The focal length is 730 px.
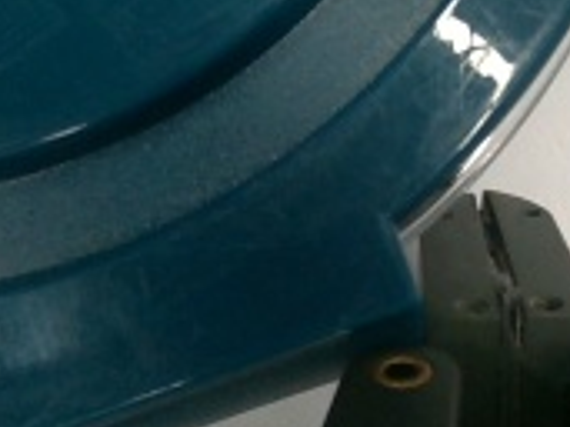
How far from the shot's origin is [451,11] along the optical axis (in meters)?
0.078

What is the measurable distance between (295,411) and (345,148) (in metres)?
0.051

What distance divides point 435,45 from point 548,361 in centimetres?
3.7

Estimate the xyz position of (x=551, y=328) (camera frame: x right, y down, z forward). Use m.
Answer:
(0.029, 0.013, 0.076)

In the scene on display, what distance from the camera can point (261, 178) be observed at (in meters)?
0.079

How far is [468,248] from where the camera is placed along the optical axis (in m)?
0.094

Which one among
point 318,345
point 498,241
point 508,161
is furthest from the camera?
point 508,161

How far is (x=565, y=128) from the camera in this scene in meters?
0.127

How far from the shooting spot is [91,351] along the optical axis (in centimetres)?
7.6

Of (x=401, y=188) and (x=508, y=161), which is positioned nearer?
(x=401, y=188)

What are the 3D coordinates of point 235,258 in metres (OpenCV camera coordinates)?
(-0.005, 0.005, 0.077)

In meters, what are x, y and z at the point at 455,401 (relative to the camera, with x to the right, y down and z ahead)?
(0.016, 0.017, 0.066)

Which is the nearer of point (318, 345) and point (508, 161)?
point (318, 345)

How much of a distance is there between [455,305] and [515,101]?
0.078 feet

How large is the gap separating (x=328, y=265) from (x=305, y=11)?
31 millimetres

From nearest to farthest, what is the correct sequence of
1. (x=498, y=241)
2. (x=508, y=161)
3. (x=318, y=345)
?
(x=318, y=345)
(x=498, y=241)
(x=508, y=161)

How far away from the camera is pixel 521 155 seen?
127 millimetres

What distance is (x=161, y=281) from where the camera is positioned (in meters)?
0.077

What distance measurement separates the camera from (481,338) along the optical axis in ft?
0.253

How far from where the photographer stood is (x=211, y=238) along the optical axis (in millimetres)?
78

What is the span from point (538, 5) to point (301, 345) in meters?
0.045

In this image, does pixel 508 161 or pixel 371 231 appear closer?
pixel 371 231
